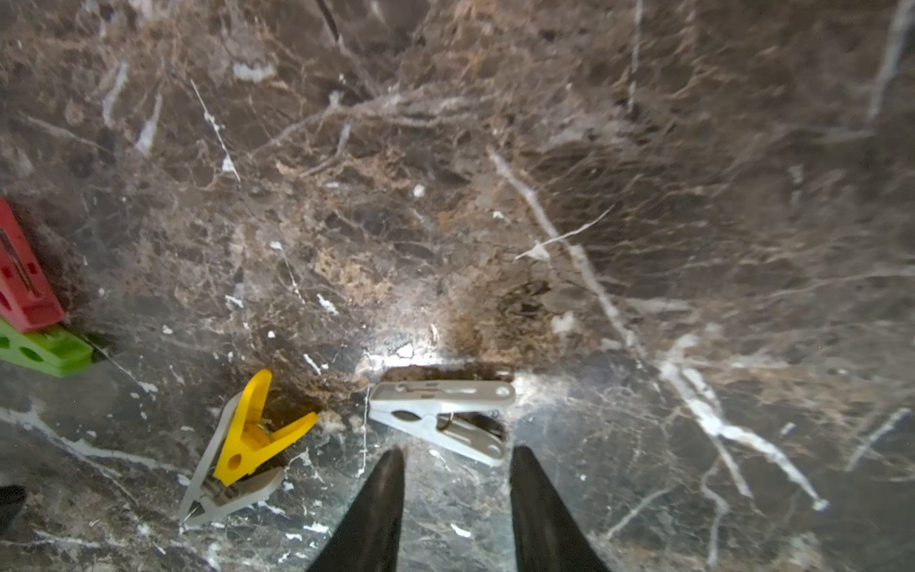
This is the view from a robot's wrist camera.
Determine whether the grey clothespin at 408,406 is within 2.1 cm of the end-effector fingertips.
Answer: no
How far does the hand have to reach forward to get level with the yellow clothespin at 252,445? Measure in centimetres. Leave out the unit.
Answer: 3.2
How much lateral travel brings the tool tip in line with the yellow clothespin at 252,445? Measure in centimetres.
Answer: left by 8.9
